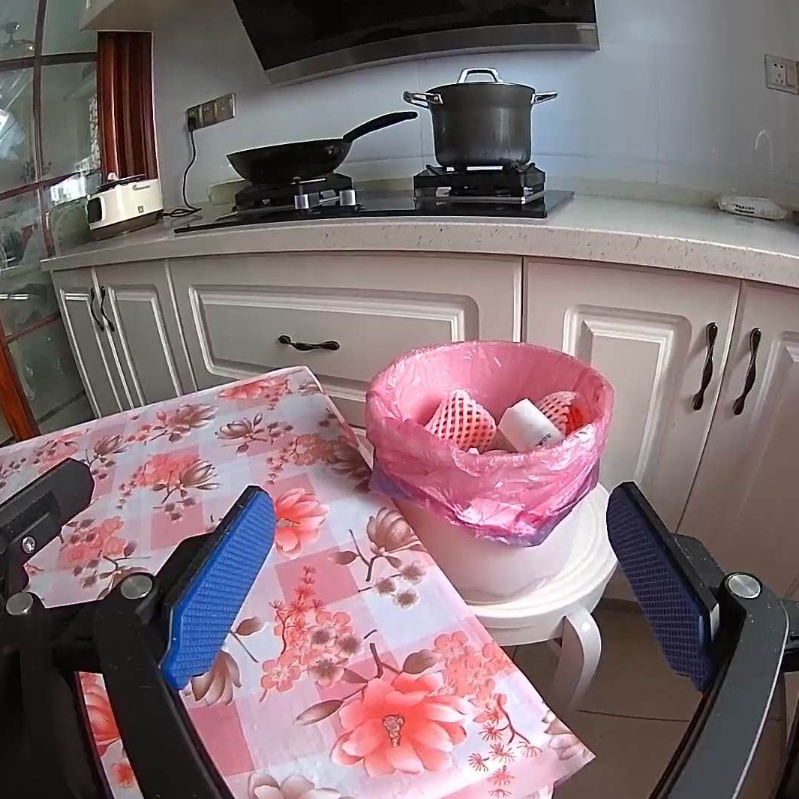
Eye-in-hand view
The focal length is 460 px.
The real width of the pink bag at (512,498) is roughly 8 inches.
The image puts the small white machine at (129,204) at a depth of 48 inches.
The pink bag at (512,498) appears at a camera distance of 15 inches.
